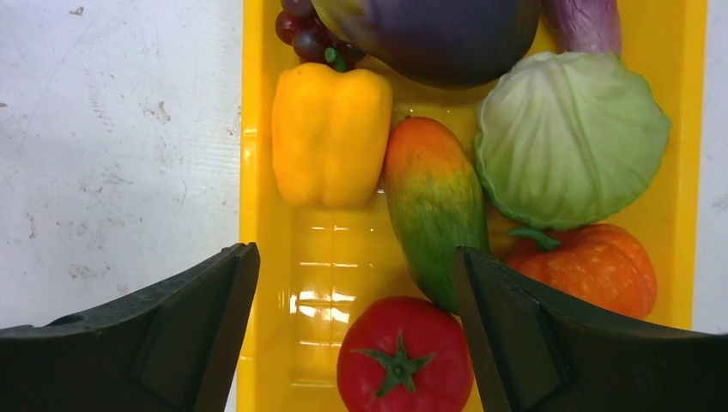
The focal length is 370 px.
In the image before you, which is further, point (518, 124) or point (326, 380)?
point (326, 380)

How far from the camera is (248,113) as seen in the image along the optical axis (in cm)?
20.5

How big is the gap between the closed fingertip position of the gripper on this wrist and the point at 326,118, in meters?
0.08

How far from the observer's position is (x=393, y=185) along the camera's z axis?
21.5cm

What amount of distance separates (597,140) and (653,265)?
9.3cm

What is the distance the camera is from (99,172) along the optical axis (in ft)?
0.90

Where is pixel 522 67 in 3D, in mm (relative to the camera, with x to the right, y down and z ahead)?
(86, -74, 197)

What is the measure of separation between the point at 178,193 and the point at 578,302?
26.3 cm

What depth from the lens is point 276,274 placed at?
0.23m

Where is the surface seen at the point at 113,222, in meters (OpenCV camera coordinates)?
(-0.184, 0.013, 0.274)

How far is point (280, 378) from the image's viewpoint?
245 millimetres

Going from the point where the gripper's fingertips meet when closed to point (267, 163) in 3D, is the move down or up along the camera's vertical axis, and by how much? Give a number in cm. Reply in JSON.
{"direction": "up", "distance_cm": 4.2}

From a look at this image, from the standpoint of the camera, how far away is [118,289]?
276mm

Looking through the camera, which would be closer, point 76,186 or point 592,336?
point 592,336

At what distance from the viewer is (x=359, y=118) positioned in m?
0.20

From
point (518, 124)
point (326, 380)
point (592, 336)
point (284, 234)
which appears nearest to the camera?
point (592, 336)

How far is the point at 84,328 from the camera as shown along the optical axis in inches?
2.53

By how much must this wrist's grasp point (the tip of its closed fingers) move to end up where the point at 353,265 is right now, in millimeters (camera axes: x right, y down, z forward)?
(-3, 24, 114)

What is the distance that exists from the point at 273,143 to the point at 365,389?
5.69 inches

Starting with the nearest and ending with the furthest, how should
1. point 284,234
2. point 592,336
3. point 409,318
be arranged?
1. point 592,336
2. point 409,318
3. point 284,234

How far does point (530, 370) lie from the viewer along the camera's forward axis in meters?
0.08

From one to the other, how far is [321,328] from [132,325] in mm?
208

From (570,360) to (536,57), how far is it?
0.18m

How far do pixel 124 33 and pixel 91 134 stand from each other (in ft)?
0.26

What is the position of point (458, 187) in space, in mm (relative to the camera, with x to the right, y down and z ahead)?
(52, -10, 200)

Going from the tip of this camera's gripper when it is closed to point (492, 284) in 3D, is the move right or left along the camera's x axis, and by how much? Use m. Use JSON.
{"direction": "right", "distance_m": 0.040}

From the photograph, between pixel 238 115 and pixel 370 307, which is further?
pixel 238 115
